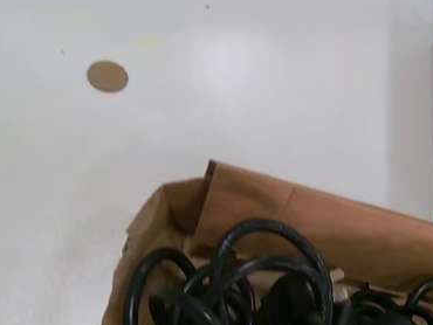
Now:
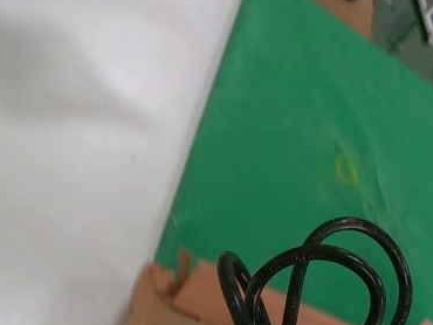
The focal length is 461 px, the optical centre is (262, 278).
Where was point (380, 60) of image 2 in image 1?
out of view
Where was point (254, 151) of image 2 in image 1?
out of view
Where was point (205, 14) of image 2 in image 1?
out of view
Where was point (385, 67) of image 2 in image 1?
out of view
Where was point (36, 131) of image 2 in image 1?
out of view
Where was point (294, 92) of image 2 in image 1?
out of view
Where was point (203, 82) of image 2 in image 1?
out of view
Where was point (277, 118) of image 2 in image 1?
out of view
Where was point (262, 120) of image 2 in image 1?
out of view
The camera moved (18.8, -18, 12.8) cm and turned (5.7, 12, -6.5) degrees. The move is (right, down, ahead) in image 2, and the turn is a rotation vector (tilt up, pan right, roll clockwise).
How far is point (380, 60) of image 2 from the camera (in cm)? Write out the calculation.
In image 1: out of view, so can't triangulate
Depth by eye ≈ 67.7 cm
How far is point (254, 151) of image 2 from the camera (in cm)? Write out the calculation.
In image 1: out of view, so can't triangulate
Depth by eye ≈ 46.1 cm
